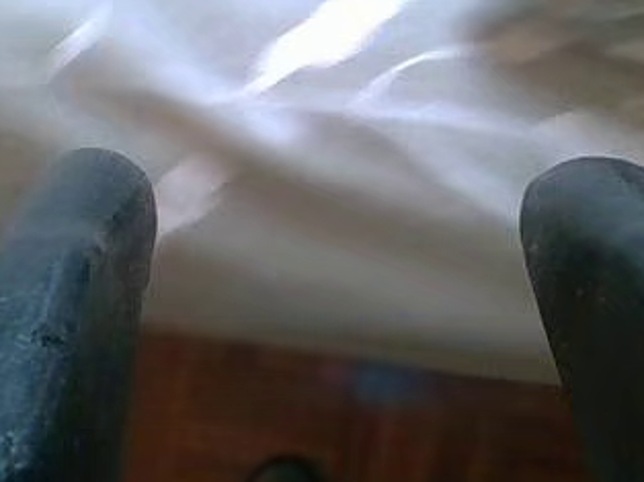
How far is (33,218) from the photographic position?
0.258ft

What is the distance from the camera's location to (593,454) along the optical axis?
0.298 ft

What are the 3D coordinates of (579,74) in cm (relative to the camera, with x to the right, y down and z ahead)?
(8.0, -5.2, 26.1)

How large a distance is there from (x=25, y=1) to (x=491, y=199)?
0.167 meters

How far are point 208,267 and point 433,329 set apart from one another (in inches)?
3.26

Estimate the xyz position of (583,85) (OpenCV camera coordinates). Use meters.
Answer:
(0.081, -0.049, 0.261)

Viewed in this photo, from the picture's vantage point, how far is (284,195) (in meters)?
0.275

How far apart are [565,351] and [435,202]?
0.173m

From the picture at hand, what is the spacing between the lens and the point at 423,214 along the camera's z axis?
27.1cm

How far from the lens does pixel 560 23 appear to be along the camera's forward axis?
10.23 inches

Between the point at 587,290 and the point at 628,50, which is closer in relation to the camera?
the point at 587,290

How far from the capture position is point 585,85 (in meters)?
0.261

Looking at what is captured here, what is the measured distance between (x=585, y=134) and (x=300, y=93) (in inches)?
3.55

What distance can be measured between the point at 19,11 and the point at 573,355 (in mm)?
235

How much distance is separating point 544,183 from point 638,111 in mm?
177

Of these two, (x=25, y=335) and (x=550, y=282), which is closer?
(x=25, y=335)

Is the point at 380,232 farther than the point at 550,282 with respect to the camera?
Yes

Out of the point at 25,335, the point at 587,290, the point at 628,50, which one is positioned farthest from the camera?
the point at 628,50

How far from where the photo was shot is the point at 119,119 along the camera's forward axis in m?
0.272

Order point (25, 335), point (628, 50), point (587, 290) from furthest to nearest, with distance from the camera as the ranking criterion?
point (628, 50) > point (587, 290) > point (25, 335)

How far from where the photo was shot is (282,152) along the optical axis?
26.9cm

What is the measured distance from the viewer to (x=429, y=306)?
0.960 ft

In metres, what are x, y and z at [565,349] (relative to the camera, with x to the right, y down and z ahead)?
(0.027, 0.012, 0.098)
